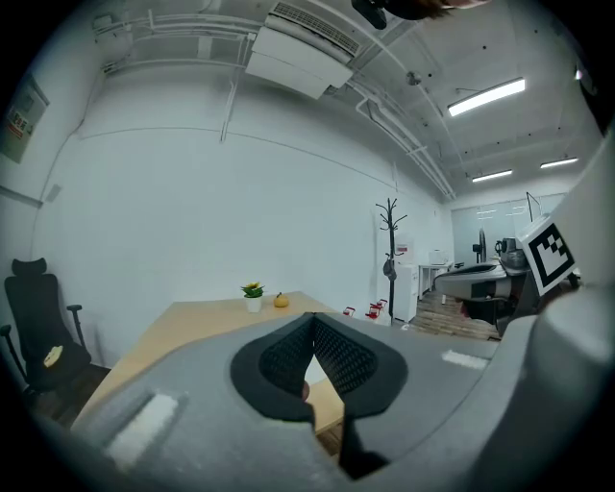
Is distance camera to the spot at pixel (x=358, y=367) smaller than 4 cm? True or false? False
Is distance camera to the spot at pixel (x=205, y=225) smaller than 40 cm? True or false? False
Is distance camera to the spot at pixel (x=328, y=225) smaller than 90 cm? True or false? False
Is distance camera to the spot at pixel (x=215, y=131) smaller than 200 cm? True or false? True
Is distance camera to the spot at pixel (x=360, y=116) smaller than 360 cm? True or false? True
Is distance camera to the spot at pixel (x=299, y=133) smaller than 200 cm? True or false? True
